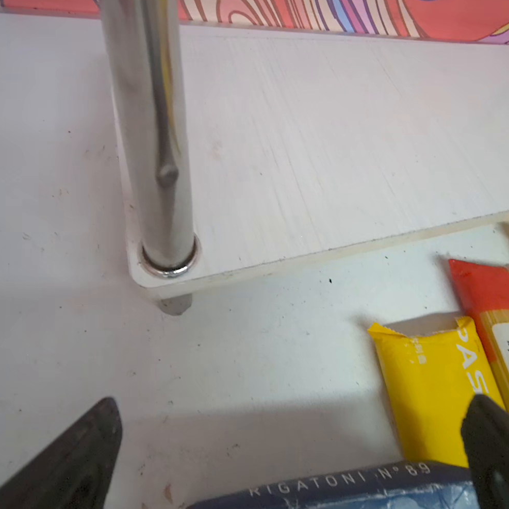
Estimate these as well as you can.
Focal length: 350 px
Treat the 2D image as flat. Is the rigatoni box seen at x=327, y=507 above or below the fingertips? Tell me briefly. The rigatoni box seen at x=327, y=507 appears below the fingertips in the 2D image.
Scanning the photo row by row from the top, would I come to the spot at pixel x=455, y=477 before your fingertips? No.
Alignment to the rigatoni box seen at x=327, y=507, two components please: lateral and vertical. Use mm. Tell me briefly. Just 16mm right and 71mm down.
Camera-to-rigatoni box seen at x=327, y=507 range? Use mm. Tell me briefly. The camera is 139mm from the rigatoni box seen at x=327, y=507.
